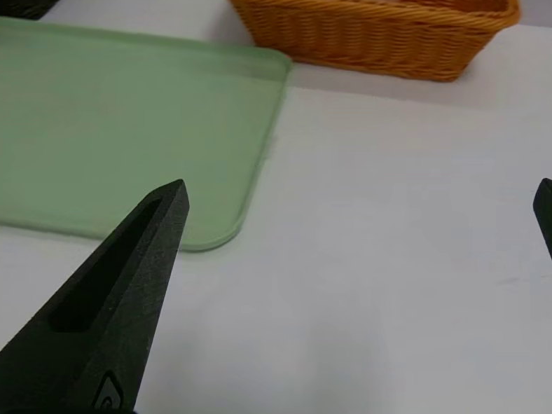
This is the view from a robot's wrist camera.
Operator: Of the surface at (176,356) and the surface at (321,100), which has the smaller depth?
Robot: surface at (176,356)
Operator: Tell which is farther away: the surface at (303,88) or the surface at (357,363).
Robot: surface at (303,88)
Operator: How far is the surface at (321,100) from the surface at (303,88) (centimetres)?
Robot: 2.6
